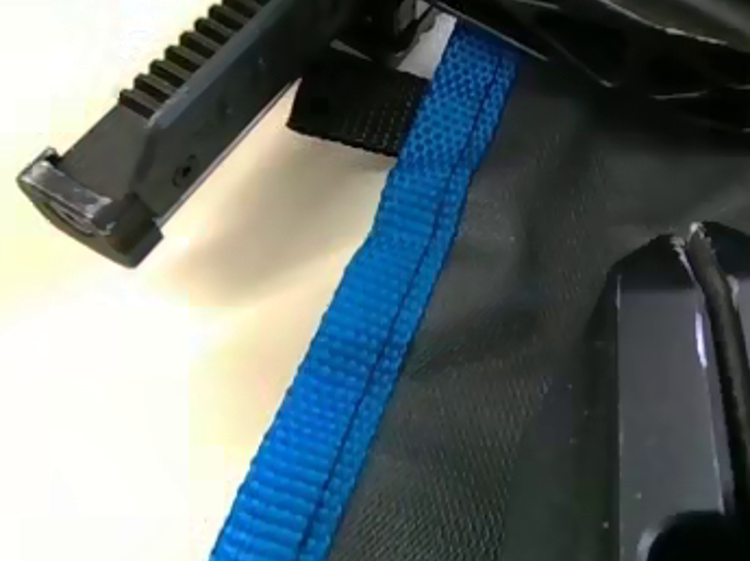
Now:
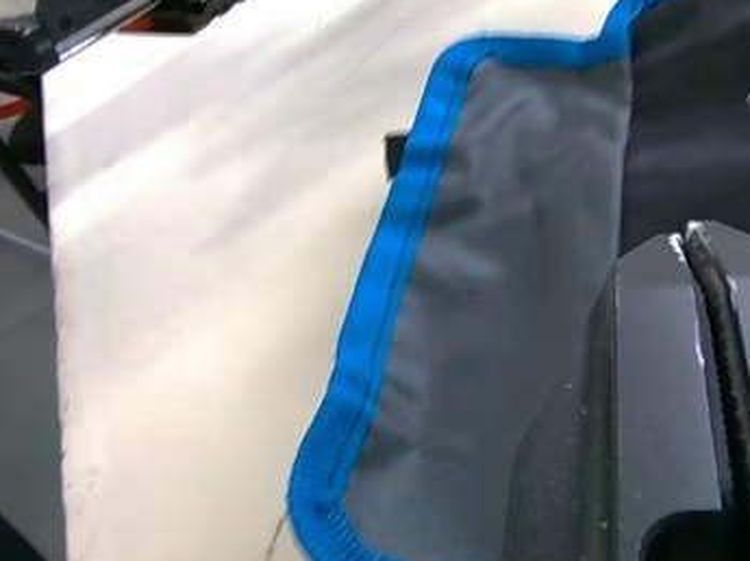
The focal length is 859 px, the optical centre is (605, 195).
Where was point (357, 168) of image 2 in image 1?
hidden
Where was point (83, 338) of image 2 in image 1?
out of view
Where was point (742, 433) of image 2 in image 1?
on the gripper
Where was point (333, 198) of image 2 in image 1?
hidden
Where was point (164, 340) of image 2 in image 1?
out of view
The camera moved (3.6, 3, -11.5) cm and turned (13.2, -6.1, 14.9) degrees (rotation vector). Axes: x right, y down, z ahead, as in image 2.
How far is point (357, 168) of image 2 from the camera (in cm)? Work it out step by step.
Match in image 1: hidden, so can't triangulate
Depth by eye ~ 25.3 cm
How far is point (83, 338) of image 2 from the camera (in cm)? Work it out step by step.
Match in image 1: out of view, so can't triangulate
Depth by eye ~ 24.3 cm
